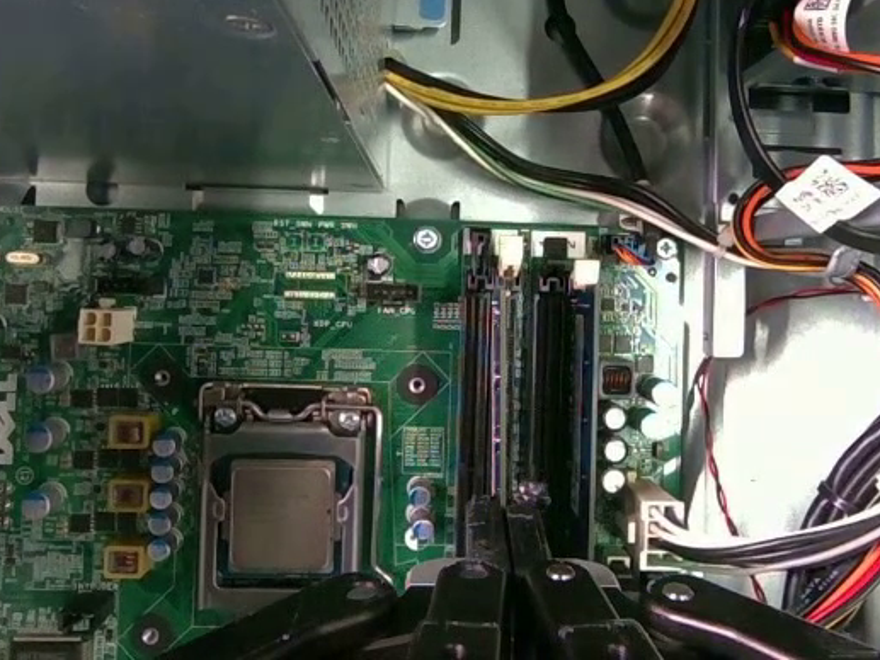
The distance between the lens and the silver processor is 19.3cm.
The width of the silver processor is 3.1cm.
